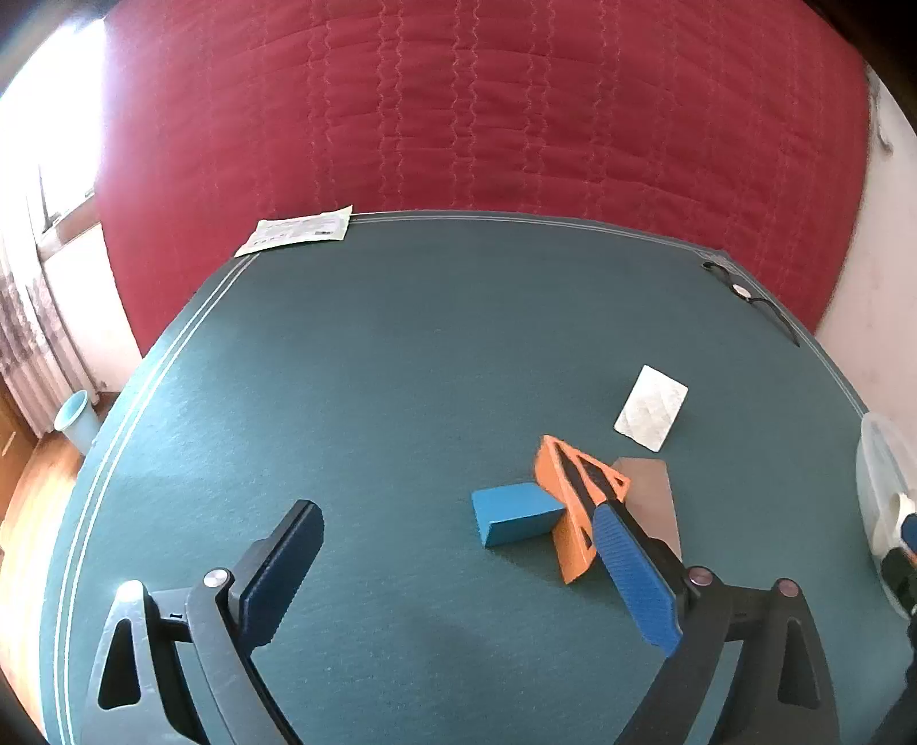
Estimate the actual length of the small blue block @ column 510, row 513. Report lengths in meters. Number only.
0.032
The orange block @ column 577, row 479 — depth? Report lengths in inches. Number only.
5.0
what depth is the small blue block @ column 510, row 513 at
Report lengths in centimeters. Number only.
12.3
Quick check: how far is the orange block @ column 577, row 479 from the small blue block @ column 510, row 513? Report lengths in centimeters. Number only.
2.9
